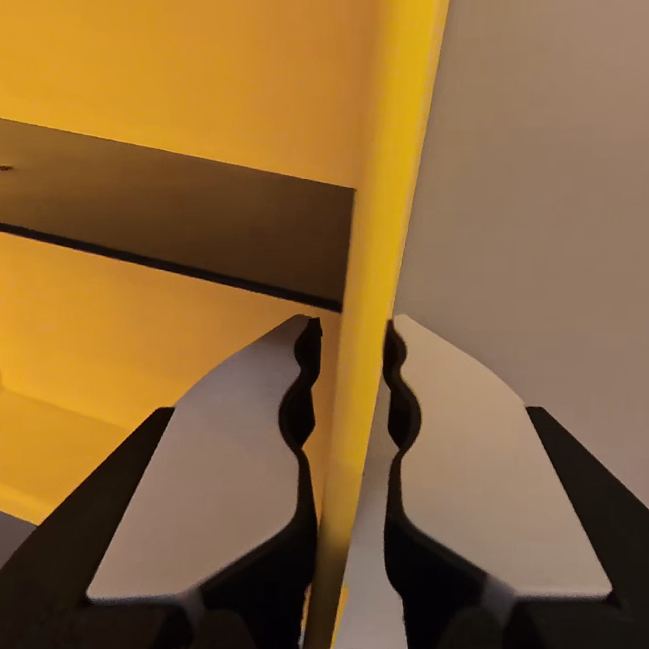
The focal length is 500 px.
3D distance between point (184, 229) and point (467, 451) - 0.08 meters
3D dist point (387, 192) to point (405, 397) - 0.04 meters
point (29, 185) vs point (409, 31) farther - Point (29, 185)
more distant: point (184, 229) or point (467, 451) - Point (184, 229)
which nearer point (157, 405) or point (405, 397) - Point (405, 397)
est. distance point (157, 405) to point (29, 185) - 0.11 meters
